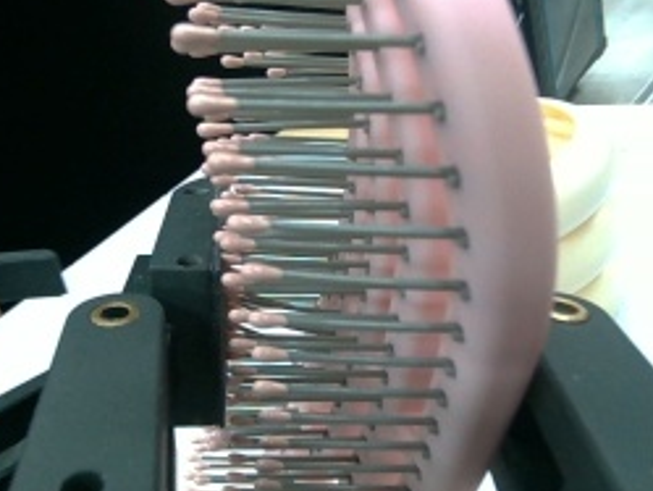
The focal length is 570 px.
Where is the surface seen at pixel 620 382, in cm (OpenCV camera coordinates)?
(3.2, 1.5, 6.6)

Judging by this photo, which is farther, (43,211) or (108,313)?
(43,211)

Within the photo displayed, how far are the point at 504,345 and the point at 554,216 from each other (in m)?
0.015

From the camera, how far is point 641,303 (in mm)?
294

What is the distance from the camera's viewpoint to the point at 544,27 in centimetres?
151.7

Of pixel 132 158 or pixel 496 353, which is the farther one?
pixel 132 158

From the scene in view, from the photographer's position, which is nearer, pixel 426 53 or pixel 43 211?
pixel 426 53

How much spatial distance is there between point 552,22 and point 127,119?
1.255 meters

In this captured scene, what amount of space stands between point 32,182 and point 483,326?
121.4 centimetres

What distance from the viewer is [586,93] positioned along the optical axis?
77.34 inches

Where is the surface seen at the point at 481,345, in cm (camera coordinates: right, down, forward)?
(1.7, 1.1, 6.6)

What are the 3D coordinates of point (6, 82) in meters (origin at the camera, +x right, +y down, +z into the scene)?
(-0.615, -0.313, 1.027)

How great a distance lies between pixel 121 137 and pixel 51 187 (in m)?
0.188

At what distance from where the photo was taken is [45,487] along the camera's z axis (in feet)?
0.156

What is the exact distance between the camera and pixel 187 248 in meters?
0.082

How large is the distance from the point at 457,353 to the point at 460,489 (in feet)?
0.074

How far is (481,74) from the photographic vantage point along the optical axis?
0.184 ft

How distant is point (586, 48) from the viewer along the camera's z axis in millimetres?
1949

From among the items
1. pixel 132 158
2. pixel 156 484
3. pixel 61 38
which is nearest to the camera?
pixel 156 484

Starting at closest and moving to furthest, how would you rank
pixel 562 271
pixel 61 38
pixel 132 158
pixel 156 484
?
pixel 156 484 < pixel 562 271 < pixel 61 38 < pixel 132 158

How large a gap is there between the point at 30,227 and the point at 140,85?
0.386 metres

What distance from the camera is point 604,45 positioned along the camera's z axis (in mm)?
2074

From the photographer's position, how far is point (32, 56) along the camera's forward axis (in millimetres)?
1048
